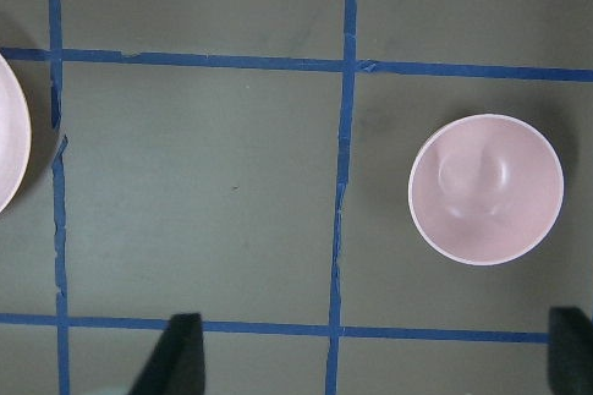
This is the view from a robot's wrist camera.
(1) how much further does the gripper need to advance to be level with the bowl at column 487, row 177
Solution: Approximately 33.5 centimeters.
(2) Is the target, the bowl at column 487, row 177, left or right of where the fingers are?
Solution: Right.
